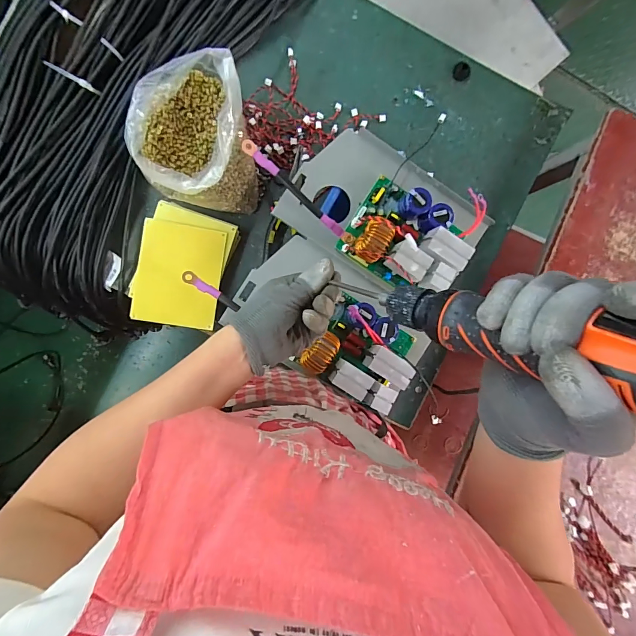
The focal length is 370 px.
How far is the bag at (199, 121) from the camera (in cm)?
51.7
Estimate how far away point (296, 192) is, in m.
0.494
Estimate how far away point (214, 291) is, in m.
0.506
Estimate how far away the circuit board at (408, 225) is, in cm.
49.8
